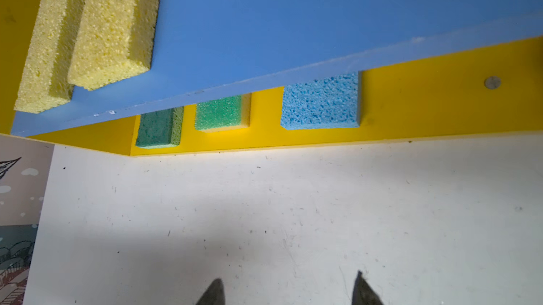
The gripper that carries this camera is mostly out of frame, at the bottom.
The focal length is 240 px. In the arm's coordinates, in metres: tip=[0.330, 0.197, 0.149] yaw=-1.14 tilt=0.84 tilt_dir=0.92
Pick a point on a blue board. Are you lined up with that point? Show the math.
Blue board: pixel (331, 7)
Going straight down, the gripper lands at: (361, 252)
Gap right in the image: about 0.024 m, ignoring height (the point only appears left of the landing spot because of the viewpoint)
Gap up in the image: about 0.105 m
Image right, in the arm's axes = (cos(yaw), sin(yaw)) = (cos(-1.14), sin(-1.14)) = (0.418, -0.909)
Image up, in the arm's axes = (-sin(yaw), cos(yaw)) = (0.909, 0.418)
Move = gap right * image right + gap up * image up = 0.024 * (0.418, -0.909) + 0.105 * (0.909, 0.418) = (0.105, 0.022) m
Target = tip + move = (0.330, 0.197) + (0.105, 0.022) = (0.435, 0.219) m
Distance to move = sqrt(0.105^2 + 0.022^2) = 0.107 m
Lined up (within 0.02 m)? 0.107 >= 0.02, so no
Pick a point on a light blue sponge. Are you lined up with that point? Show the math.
Light blue sponge: pixel (322, 103)
Going straight down, the gripper lands at: (361, 252)
Gap right in the image: about -0.022 m
Gap up in the image: about 0.125 m
Image right, in the arm's axes = (cos(yaw), sin(yaw)) = (cos(-1.14), sin(-1.14)) = (0.418, -0.909)
Image up, in the arm's axes = (-sin(yaw), cos(yaw)) = (0.909, 0.418)
Move = gap right * image right + gap up * image up = -0.022 * (0.418, -0.909) + 0.125 * (0.909, 0.418) = (0.104, 0.072) m
Target = tip + move = (0.330, 0.197) + (0.104, 0.072) = (0.434, 0.269) m
Distance to move = sqrt(0.104^2 + 0.072^2) = 0.126 m
Lined up (within 0.02 m)? 0.126 >= 0.02, so no
